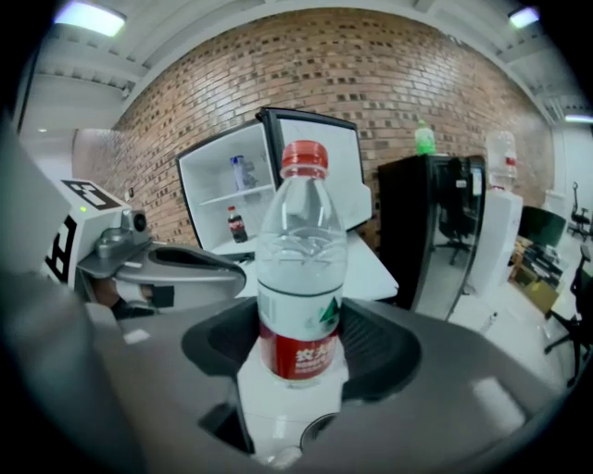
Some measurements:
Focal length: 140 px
How far into the scene is the spot at pixel (x=271, y=228), counting from the camera, in inches? Just the number.
Answer: 2.9
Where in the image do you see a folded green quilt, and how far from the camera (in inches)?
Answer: Not in frame.
Find a black cabinet. Give the pixel, then the depth in inches.
Answer: (x=426, y=232), 15.6 inches
